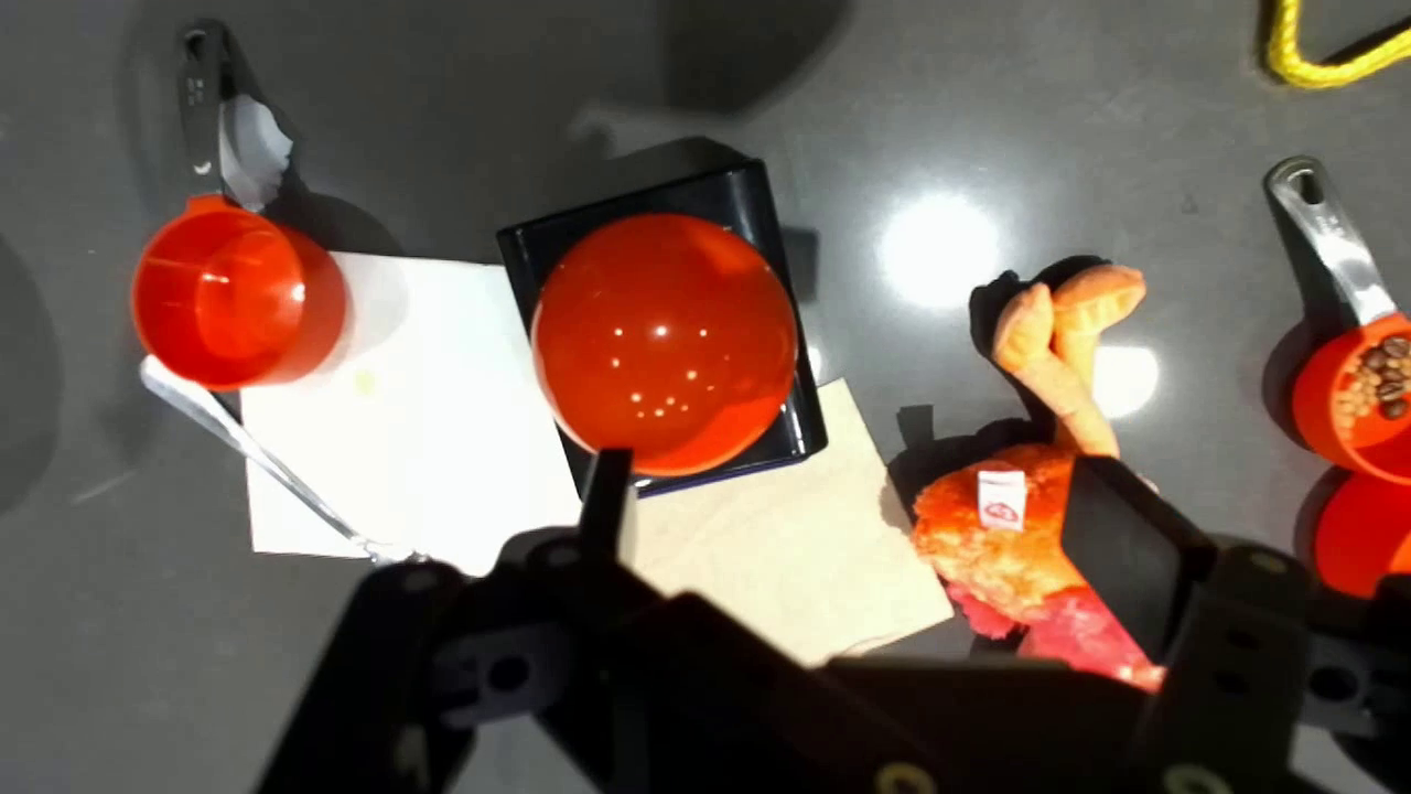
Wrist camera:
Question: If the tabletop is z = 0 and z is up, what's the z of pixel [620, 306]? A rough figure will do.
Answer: 0.10 meters

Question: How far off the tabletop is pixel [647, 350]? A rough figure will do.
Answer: 0.11 meters

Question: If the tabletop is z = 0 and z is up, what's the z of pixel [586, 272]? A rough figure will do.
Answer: 0.10 meters

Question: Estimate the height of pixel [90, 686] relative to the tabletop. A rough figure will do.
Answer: 0.00 meters

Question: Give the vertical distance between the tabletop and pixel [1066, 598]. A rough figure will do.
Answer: 0.07 meters

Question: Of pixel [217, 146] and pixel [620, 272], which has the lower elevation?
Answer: Pixel [217, 146]

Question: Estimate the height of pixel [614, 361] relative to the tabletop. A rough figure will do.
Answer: 0.11 meters

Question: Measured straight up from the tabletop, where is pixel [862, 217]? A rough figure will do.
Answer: 0.00 meters

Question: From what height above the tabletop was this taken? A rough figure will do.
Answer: 0.35 meters

